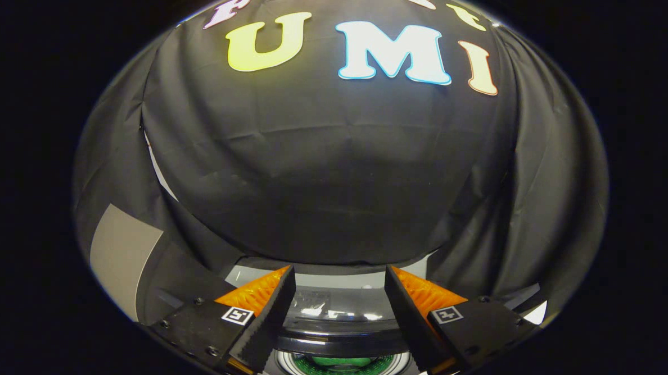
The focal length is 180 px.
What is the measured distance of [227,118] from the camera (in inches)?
21.13

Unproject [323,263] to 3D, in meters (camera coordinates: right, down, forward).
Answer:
(-0.069, 0.511, 0.976)

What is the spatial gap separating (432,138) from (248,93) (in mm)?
666

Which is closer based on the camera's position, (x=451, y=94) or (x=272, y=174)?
(x=451, y=94)

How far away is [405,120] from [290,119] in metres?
0.376

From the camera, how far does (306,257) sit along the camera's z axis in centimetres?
94.8

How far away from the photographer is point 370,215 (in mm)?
746

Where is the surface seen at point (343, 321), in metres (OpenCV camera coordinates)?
(0.010, 0.239, 0.204)

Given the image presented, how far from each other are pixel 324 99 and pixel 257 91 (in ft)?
0.784

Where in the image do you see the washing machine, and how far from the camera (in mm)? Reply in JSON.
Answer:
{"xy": [339, 327], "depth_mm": 196}

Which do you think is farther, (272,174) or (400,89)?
(272,174)

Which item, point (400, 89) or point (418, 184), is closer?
point (400, 89)

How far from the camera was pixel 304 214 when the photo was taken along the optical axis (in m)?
0.758

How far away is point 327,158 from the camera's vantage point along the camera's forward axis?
618 millimetres

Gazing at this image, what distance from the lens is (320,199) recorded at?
27.95 inches

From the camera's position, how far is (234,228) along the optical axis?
81.5 cm

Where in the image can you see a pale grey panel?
[119, 252]

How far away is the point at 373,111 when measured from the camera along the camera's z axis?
51.9cm

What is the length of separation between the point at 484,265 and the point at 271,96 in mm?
1226
